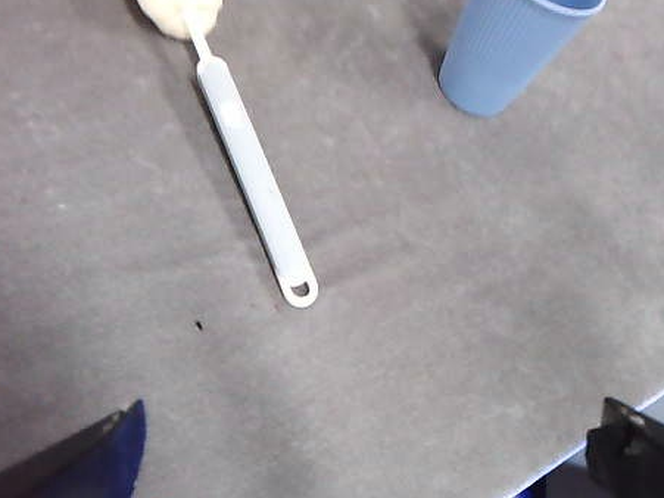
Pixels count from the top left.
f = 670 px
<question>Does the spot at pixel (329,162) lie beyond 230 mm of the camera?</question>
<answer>yes</answer>
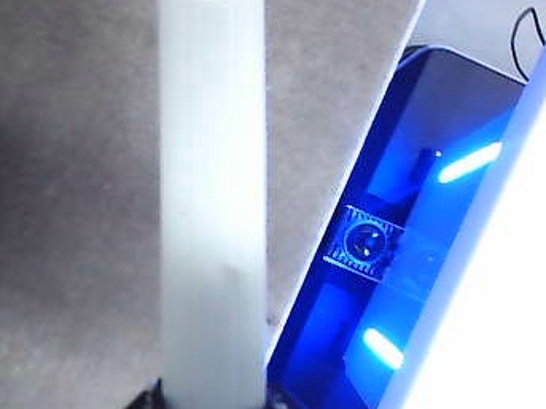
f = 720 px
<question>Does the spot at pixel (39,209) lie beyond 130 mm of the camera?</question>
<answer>yes</answer>
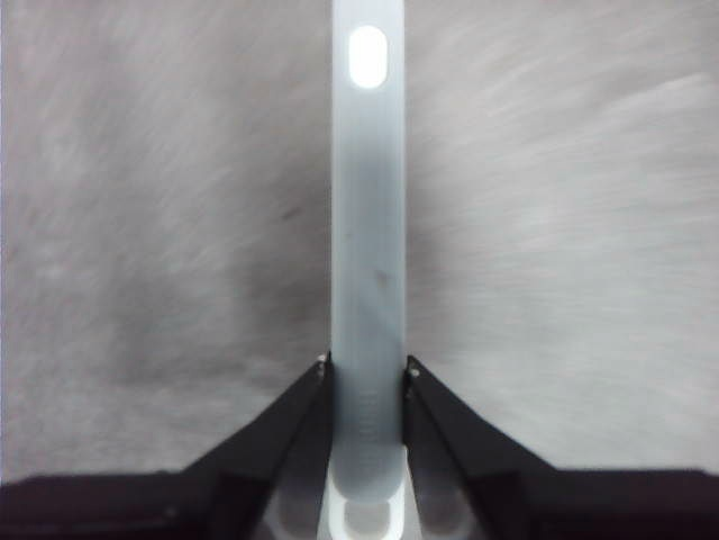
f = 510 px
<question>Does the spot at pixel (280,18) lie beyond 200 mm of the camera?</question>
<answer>yes</answer>
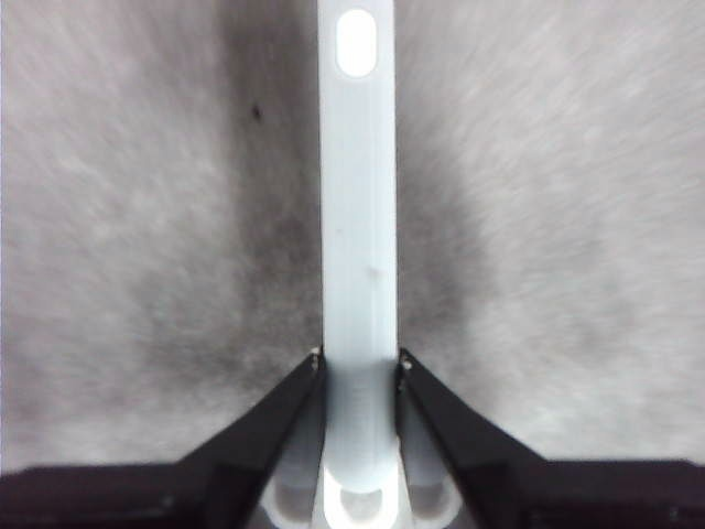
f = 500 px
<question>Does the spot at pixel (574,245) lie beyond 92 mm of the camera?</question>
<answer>yes</answer>
